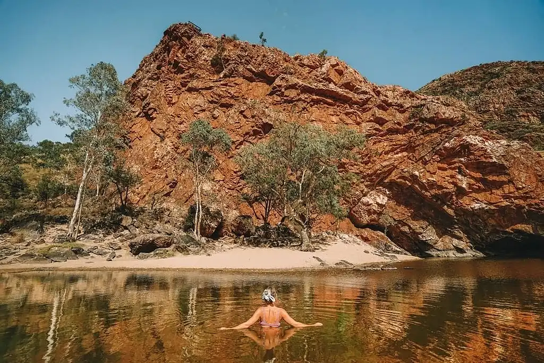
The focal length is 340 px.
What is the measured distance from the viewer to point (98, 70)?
34.1 metres

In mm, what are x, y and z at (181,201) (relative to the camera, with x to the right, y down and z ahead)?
(-12850, 2864, 47812)

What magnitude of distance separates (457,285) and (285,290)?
33.3ft

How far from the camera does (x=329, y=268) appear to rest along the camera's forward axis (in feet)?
85.0

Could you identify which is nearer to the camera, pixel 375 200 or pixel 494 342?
pixel 494 342

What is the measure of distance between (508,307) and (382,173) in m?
40.5

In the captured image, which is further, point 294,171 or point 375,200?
point 375,200

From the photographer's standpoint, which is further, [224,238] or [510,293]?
[224,238]

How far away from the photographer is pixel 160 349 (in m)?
7.25

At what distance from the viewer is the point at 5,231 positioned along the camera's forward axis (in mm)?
31891

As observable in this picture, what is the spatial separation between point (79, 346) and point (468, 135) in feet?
166

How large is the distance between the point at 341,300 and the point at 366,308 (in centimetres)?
155

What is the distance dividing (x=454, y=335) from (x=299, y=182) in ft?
95.7

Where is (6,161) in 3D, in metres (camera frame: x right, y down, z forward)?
(-29.26, -2.22, 37.09)

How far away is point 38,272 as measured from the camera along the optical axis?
66.6 feet

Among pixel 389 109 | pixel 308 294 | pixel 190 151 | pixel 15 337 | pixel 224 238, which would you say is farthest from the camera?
pixel 389 109

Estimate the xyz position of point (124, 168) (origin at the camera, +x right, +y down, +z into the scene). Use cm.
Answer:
(-2067, -186, 4709)

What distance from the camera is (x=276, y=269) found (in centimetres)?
2414

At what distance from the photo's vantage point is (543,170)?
43688 mm

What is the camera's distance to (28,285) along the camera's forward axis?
51.6 feet

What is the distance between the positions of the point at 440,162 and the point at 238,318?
45.5m

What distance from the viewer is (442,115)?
51.1m

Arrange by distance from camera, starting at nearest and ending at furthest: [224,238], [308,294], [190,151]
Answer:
[308,294], [224,238], [190,151]
